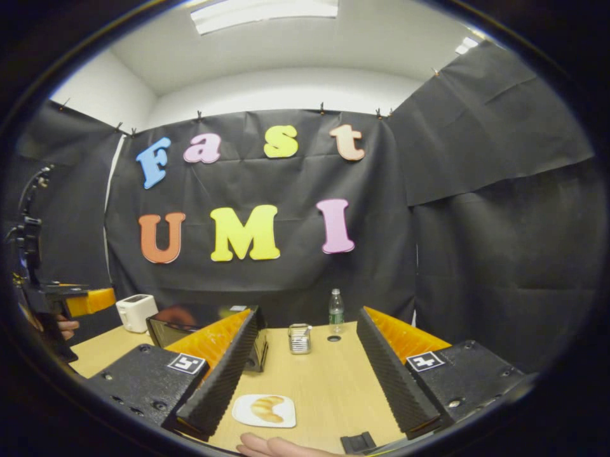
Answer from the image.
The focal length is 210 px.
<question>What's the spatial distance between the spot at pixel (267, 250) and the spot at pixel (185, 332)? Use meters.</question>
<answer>Somewhere around 0.632 m.</answer>
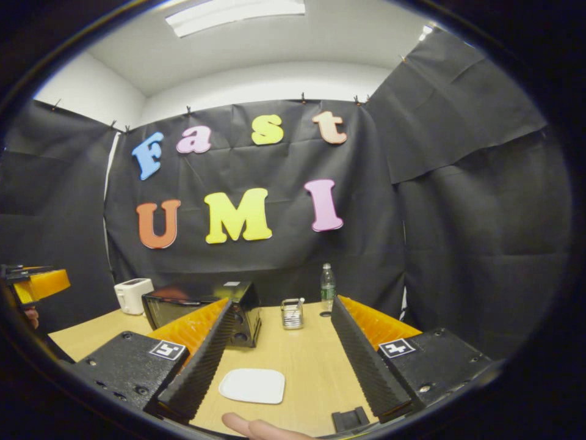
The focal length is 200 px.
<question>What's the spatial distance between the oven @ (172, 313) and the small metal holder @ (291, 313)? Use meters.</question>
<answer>Somewhere around 0.407 m.</answer>
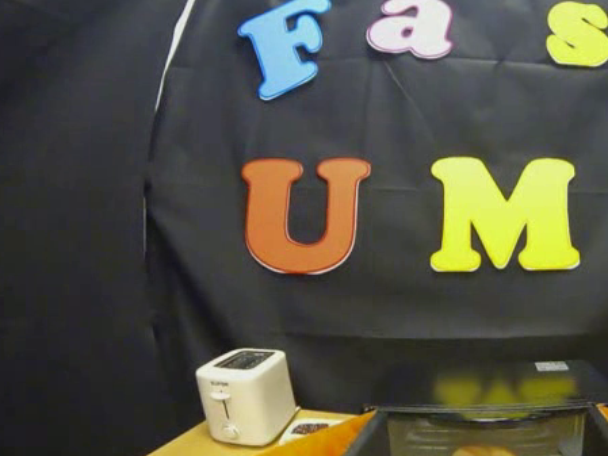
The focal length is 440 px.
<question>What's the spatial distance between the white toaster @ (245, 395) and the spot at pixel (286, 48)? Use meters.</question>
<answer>Somewhere around 0.975 m.</answer>
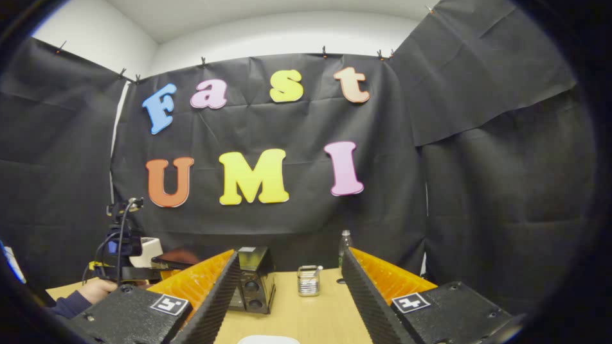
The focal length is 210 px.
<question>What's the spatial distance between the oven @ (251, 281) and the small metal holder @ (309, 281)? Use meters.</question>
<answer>Somewhere around 0.258 m.</answer>
